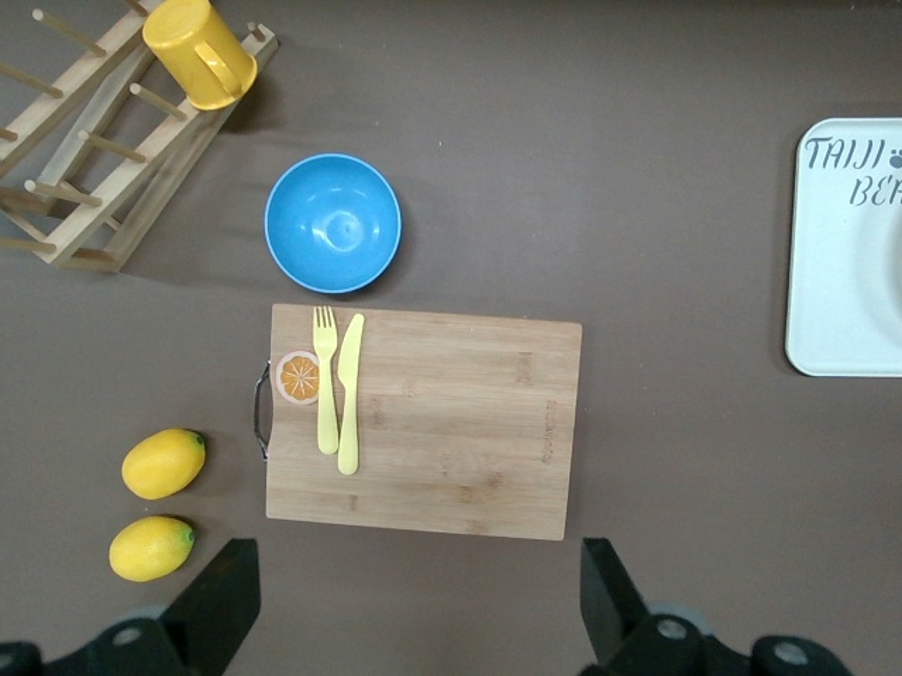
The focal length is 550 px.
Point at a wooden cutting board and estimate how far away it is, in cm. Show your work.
Pixel: (451, 423)
Edge pixels: (272, 411), (572, 432)
Size in the image = sqrt((572 - 272)^2 + (432 - 411)^2) = 301 px
True size: about 32.3 cm
Distance from the camera = focal length * true size / size in the image = 550 * 32.3 / 301 = 59.0 cm
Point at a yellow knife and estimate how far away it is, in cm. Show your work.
Pixel: (350, 386)
Edge pixels: (345, 473), (351, 320)
Size in the image = sqrt((351 - 345)^2 + (473 - 320)^2) = 153 px
True size: about 16.5 cm
Distance from the camera = focal length * true size / size in the image = 550 * 16.5 / 153 = 59.3 cm
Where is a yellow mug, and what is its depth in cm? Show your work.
Pixel: (196, 51)
Edge pixels: (171, 74), (229, 29)
Size in the image = sqrt((229 - 171)^2 + (74 - 29)^2) = 73 px
True size: about 6.5 cm
Distance from the camera = focal length * true size / size in the image = 550 * 6.5 / 73 = 49.0 cm
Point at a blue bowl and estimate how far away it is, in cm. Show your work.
Pixel: (333, 223)
Edge pixels: (283, 174), (383, 273)
Size in the image = sqrt((383 - 283)^2 + (273 - 174)^2) = 141 px
True size: about 13.5 cm
Distance from the camera = focal length * true size / size in the image = 550 * 13.5 / 141 = 52.7 cm
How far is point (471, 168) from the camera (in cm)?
57.1
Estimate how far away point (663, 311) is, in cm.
57.8
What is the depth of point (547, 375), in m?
0.575
